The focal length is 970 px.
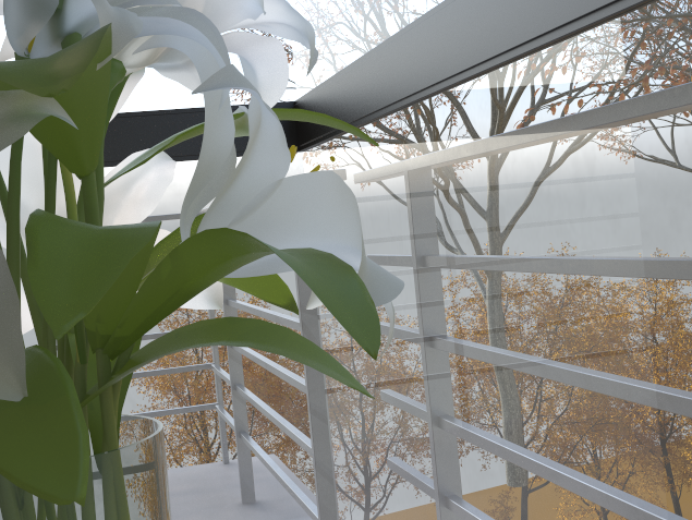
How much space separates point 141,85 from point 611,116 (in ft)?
7.28

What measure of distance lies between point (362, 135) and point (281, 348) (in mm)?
200

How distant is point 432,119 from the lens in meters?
17.2

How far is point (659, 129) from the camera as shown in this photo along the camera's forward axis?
2648 mm

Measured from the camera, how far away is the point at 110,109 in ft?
2.07

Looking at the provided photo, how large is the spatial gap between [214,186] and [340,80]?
0.93 meters

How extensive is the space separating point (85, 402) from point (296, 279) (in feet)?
20.5

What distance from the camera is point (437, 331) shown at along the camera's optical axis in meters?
5.28

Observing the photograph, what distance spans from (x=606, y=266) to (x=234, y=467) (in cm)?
396

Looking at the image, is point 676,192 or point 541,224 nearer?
point 676,192

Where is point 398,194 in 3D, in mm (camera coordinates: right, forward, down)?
(174, 3252, -220)

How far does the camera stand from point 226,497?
22.8ft

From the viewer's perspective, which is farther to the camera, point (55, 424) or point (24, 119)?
point (24, 119)

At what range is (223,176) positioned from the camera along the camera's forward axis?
57 centimetres

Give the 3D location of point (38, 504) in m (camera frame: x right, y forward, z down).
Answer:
(-0.16, 0.48, 0.12)

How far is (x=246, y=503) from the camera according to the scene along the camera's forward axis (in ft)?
23.0

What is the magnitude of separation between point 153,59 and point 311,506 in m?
6.39

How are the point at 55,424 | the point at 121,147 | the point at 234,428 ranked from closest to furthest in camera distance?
the point at 55,424 < the point at 121,147 < the point at 234,428

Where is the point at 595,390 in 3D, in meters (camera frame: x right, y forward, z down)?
(1.14, 4.55, 0.60)

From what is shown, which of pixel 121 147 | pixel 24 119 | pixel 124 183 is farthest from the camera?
pixel 121 147

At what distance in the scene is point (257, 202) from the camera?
20.2 inches

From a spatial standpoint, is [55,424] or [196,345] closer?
[55,424]

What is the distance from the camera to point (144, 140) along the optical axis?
1694 mm
